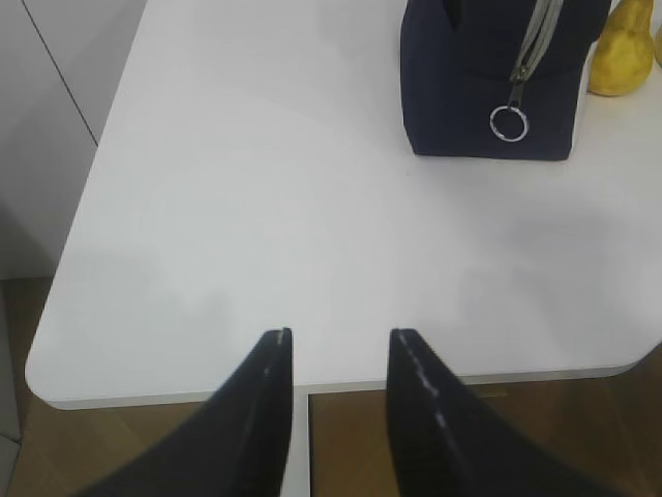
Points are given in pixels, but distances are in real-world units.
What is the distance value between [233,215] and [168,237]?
54mm

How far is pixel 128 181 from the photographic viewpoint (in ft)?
1.453

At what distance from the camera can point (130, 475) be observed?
6.4 cm

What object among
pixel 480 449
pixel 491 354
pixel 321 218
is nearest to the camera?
pixel 480 449

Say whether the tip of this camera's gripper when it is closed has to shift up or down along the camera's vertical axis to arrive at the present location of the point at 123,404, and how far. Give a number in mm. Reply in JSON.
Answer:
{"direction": "down", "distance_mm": 80}

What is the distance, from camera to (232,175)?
1.460 feet

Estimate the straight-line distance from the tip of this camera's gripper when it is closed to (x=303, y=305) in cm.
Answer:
24.6

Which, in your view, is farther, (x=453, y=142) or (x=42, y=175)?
(x=42, y=175)

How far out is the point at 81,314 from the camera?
36.5 cm

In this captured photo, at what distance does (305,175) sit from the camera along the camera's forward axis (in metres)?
0.443

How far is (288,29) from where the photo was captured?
588mm

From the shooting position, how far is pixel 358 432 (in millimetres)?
1046

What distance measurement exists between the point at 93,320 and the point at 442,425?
34.0 cm

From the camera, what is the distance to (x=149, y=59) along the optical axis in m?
0.558

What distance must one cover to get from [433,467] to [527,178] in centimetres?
39.7

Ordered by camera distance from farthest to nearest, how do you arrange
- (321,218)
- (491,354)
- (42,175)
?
(42,175), (321,218), (491,354)

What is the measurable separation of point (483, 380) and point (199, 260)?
22.2cm

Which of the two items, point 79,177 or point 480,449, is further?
point 79,177

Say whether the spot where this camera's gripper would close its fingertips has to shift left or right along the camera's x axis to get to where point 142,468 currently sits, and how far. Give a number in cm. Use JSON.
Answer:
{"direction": "left", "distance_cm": 2.6}

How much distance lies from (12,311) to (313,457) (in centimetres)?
81.8

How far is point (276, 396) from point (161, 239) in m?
0.335

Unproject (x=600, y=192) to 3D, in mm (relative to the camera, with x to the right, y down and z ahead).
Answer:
(222, -33, 424)

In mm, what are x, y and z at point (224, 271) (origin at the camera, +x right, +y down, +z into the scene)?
(-80, 30, 383)

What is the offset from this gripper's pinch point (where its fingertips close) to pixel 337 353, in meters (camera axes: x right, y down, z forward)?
(0.002, 0.050, 0.223)

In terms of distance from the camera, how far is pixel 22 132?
854 mm

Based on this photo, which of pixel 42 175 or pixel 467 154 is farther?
pixel 42 175

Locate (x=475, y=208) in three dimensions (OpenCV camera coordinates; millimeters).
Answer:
(118, -19, 416)
